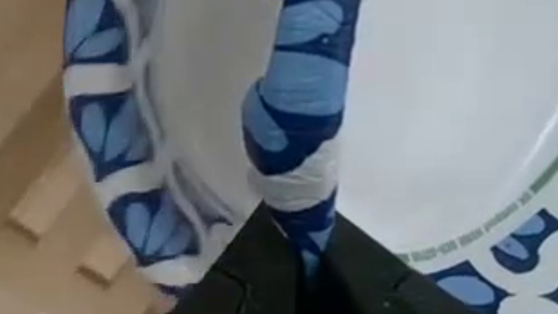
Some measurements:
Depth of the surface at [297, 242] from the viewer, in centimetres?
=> approx. 8.6cm
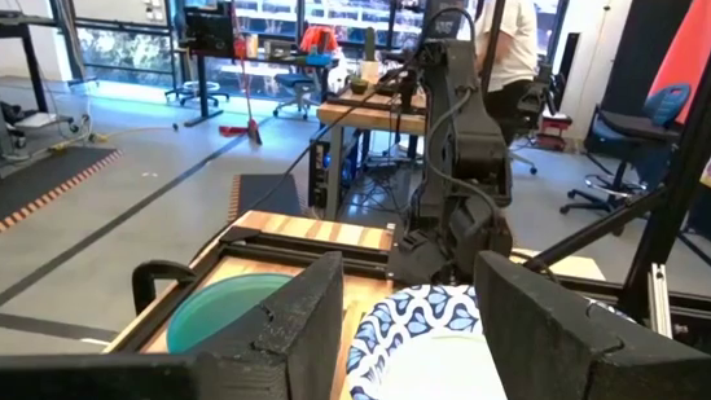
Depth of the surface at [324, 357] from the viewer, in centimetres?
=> approx. 8.3cm
